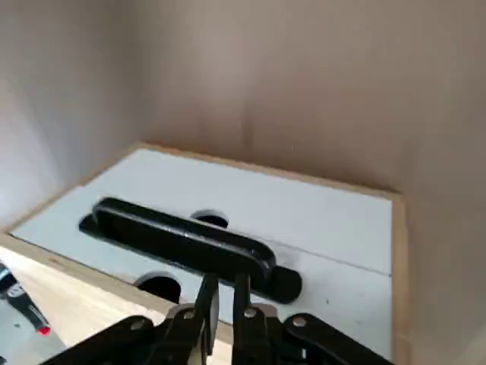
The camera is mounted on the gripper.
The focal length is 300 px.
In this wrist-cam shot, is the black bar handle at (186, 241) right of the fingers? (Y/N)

N

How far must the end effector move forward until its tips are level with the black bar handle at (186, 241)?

6.3 centimetres

